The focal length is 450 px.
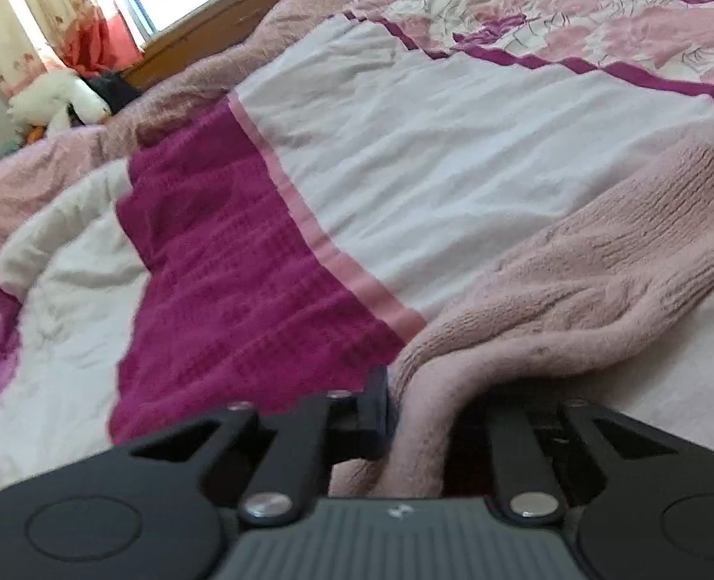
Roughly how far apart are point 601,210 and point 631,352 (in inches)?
2.69

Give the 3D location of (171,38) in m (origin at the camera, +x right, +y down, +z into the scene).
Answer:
(-0.959, -1.222, 1.880)

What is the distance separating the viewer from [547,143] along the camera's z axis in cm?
21.4

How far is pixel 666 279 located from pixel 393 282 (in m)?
0.116

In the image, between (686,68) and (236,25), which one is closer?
(686,68)

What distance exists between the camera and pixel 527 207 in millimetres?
193

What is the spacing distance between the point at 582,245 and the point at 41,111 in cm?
251.9

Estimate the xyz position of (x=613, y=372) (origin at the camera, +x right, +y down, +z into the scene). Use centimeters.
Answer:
(7.3, 2.5, 11.6)

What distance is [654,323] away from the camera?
0.110 meters

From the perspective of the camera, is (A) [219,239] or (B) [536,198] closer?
(B) [536,198]

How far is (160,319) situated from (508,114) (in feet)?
0.893

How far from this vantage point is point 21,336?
1.691 ft

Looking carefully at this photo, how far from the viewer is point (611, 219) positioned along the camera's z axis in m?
0.145

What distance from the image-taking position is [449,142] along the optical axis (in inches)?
10.32

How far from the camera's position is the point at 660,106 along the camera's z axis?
0.186m

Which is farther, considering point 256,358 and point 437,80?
point 437,80

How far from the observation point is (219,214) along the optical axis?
40.2 cm
